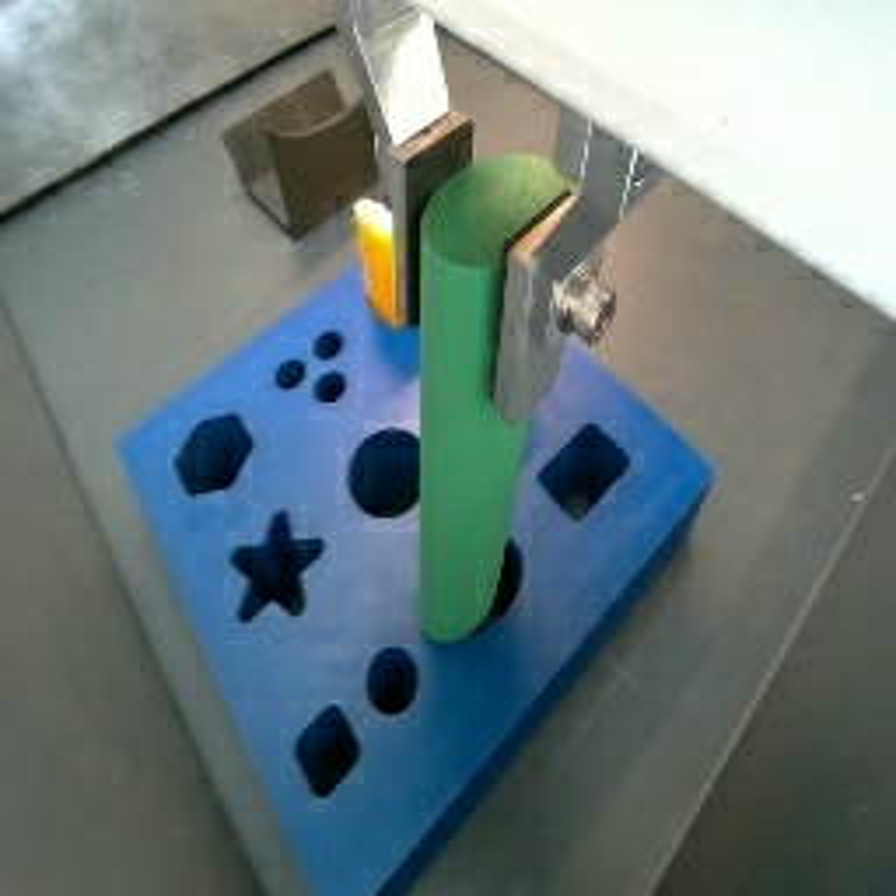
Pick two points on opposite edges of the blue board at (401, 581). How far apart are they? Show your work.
Real size ≈ 23.9 cm
Edge pixels: (176, 397), (547, 701)
Size in pixels = √((547 - 176)² + (701 - 397)²) = 480 px
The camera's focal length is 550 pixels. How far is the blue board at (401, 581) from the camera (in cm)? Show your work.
Depth = focal length · real size / size in pixels = 550 · 23.9 / 480 = 27.4 cm
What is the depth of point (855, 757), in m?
0.188
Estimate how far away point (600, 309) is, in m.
0.111
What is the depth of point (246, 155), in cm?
49.3
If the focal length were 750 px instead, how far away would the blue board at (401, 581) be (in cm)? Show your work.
Depth = focal length · real size / size in pixels = 750 · 23.9 / 480 = 37.3 cm
